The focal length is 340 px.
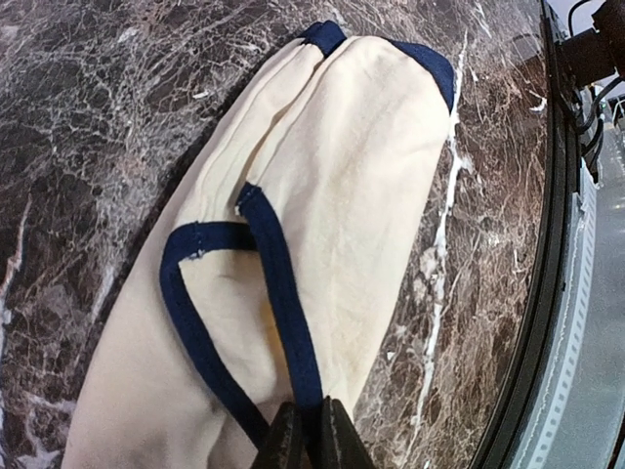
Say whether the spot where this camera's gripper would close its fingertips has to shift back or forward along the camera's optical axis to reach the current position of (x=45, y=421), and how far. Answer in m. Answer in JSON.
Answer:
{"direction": "back", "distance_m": 0.019}

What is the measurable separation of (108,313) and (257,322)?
0.047 meters

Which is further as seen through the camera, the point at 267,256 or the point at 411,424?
the point at 411,424

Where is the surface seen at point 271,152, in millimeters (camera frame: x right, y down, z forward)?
(-10, -26, 102)

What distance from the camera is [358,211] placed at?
10.6cm

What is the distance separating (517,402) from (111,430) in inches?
8.84

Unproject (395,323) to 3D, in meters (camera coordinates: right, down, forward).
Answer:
(0.038, 0.037, 0.133)

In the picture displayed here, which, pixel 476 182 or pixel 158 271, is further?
pixel 476 182

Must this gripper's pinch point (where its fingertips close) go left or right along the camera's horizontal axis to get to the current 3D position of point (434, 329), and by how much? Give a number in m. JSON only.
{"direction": "right", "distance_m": 0.057}

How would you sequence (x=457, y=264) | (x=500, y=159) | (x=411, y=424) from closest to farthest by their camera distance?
1. (x=411, y=424)
2. (x=457, y=264)
3. (x=500, y=159)

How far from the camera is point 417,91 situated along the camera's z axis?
11.2 cm

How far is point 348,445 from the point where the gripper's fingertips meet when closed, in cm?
2.9

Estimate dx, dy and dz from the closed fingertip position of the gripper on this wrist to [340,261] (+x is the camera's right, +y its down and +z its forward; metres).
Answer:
(0.009, -0.046, 0.011)

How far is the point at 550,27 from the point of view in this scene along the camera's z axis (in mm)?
305

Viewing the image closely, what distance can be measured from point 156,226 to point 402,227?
0.081 metres

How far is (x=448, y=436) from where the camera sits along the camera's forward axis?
142 mm

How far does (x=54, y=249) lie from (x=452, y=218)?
16.8cm

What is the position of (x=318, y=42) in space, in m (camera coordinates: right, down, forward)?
(0.006, -0.072, 0.111)

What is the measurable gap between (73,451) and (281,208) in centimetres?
10.3

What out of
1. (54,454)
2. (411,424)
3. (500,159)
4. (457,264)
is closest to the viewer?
(54,454)

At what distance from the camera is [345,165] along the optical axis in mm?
105

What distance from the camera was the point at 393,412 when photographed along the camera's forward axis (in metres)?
0.128

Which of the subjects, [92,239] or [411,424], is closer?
[92,239]

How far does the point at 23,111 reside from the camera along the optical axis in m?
0.081

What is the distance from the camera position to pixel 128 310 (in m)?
0.086

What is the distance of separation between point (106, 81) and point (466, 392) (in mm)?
213

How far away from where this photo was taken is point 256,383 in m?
0.088
